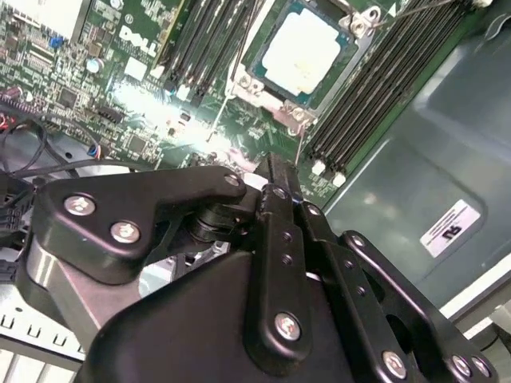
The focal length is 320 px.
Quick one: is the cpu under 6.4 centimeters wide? yep
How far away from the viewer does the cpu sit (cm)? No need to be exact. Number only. 22
